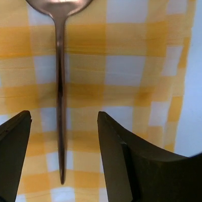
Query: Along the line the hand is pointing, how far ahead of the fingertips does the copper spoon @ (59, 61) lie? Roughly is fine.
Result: 3 cm.
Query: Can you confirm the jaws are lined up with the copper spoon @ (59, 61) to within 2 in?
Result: Yes.
